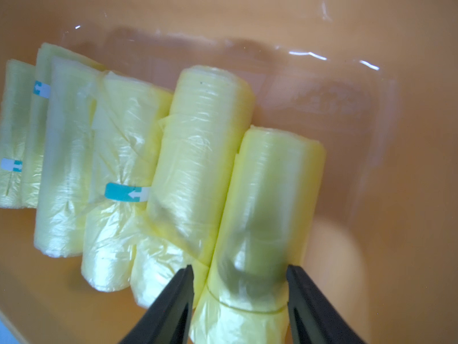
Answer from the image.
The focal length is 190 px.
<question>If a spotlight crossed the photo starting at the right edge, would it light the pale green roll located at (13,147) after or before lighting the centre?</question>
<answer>after</answer>
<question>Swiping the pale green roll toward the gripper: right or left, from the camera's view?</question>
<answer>right</answer>
